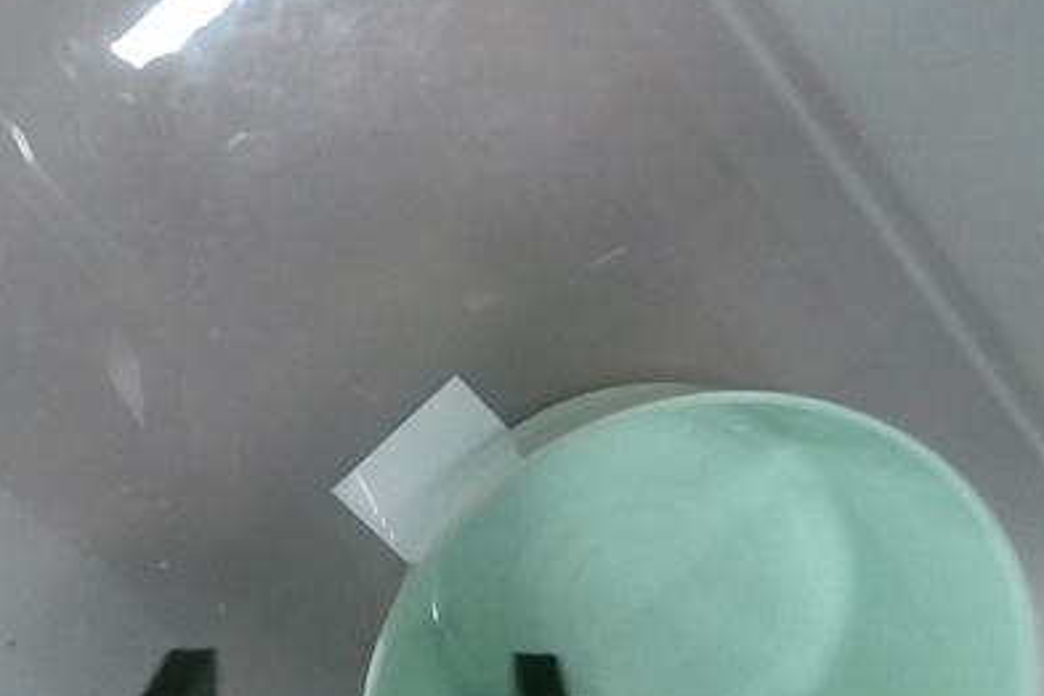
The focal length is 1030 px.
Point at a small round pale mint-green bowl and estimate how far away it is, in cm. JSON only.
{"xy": [777, 599], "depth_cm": 22.4}
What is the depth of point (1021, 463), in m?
0.226
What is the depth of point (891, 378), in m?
0.219
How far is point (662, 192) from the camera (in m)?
0.204
